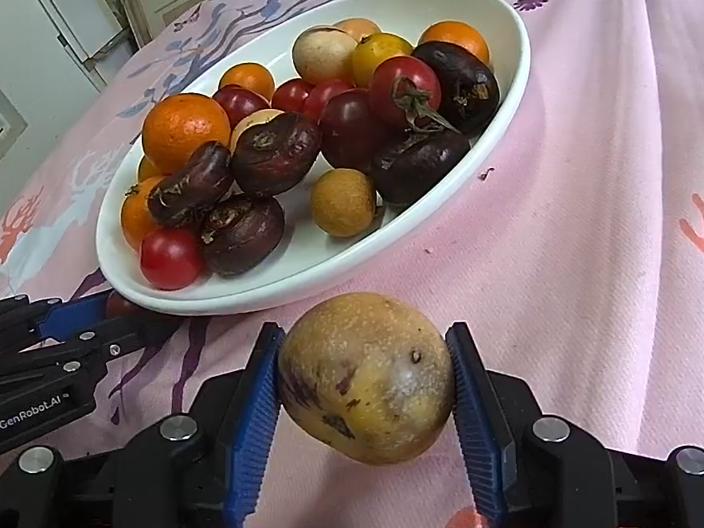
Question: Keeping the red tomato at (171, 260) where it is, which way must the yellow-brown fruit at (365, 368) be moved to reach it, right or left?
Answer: left

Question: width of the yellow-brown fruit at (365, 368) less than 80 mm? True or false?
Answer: true

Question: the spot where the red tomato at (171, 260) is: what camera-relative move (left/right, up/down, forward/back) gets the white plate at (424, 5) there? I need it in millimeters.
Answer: left by 122, down by 153, back by 88

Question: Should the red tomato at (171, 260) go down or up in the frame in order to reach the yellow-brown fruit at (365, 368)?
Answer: down

